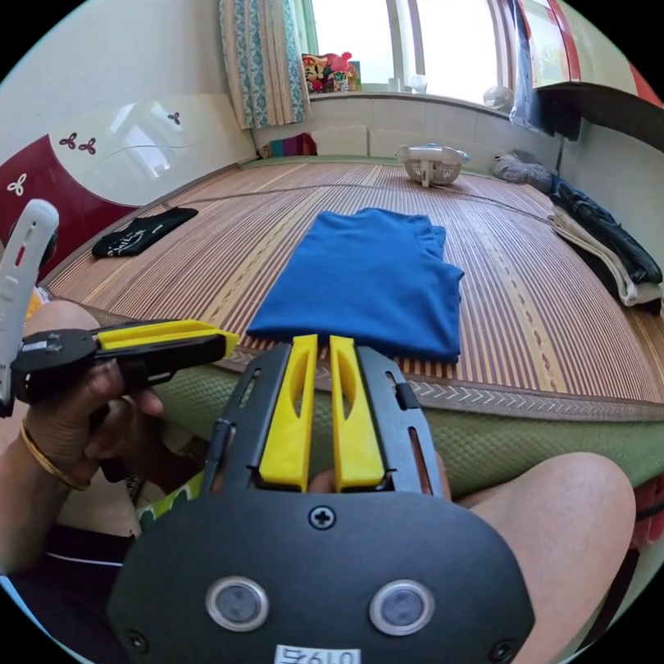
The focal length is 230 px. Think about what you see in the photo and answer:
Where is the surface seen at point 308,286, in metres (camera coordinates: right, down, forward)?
(-0.038, -0.075, 0.371)

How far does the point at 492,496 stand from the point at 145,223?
144.7 centimetres

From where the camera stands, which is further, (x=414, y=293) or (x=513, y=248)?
(x=513, y=248)

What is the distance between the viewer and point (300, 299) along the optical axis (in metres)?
0.353

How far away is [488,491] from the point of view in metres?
0.201

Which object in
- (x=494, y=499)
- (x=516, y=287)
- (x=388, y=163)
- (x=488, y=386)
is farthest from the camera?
(x=388, y=163)

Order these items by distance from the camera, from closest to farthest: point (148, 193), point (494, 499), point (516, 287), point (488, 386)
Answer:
1. point (494, 499)
2. point (488, 386)
3. point (516, 287)
4. point (148, 193)

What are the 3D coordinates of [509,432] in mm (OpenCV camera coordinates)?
(211, 114, 208)

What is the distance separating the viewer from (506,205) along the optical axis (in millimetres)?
743

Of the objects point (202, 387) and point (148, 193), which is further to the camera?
point (148, 193)

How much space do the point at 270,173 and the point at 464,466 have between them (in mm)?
1717

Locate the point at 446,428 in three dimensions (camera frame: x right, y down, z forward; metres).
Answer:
(0.131, 0.107, 0.230)

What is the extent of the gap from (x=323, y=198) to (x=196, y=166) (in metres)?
1.293

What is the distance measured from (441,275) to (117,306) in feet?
2.414

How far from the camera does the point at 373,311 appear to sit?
0.319 meters

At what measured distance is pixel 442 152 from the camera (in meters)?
0.806

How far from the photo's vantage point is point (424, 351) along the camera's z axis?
0.271 metres

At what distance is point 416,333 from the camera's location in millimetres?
287

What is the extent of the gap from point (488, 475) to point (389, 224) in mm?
501

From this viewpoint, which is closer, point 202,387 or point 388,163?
point 202,387

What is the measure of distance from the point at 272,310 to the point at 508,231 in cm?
70.4

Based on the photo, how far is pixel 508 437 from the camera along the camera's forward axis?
0.207m

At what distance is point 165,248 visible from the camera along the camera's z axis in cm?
63.1
